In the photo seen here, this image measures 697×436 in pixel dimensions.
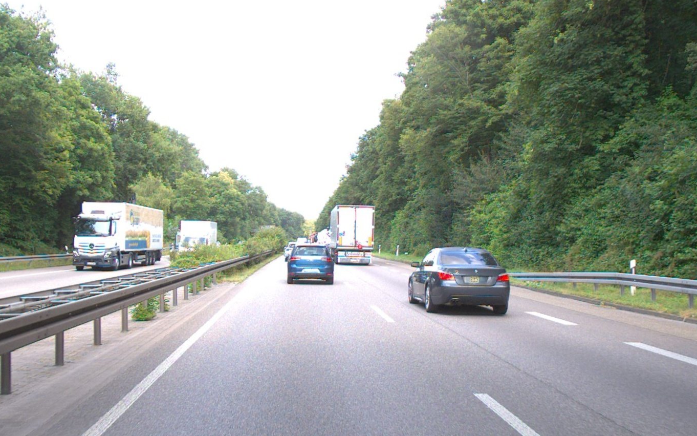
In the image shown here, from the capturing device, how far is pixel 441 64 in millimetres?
61405

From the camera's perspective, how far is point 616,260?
28.5 meters

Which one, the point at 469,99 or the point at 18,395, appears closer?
the point at 18,395

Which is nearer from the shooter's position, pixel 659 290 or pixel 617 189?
pixel 659 290

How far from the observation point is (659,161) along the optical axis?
93.3 feet

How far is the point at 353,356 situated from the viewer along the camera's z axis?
1116 cm

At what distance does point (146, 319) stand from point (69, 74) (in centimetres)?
5265

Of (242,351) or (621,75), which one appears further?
(621,75)

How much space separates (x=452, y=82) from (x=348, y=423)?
5568 centimetres

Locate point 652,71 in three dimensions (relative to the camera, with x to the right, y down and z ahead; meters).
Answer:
(14.74, -6.73, 41.08)

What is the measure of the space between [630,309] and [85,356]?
14373 millimetres

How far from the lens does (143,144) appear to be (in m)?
76.2

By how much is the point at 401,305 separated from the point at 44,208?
45825mm

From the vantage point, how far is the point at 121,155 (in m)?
76.2

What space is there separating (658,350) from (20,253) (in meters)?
53.0

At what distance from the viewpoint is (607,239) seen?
30.8 m

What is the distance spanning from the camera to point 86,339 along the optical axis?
1346cm

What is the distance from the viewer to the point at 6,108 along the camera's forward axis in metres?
51.9

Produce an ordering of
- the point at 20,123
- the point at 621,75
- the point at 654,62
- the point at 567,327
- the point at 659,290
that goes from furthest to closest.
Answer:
the point at 20,123
the point at 654,62
the point at 621,75
the point at 659,290
the point at 567,327

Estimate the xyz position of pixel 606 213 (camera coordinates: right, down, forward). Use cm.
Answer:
(971, -16, 3164)

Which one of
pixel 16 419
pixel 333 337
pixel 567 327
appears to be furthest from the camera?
pixel 567 327

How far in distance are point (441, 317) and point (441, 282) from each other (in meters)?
0.71

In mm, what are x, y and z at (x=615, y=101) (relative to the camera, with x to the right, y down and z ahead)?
(11005, -4555, 34767)
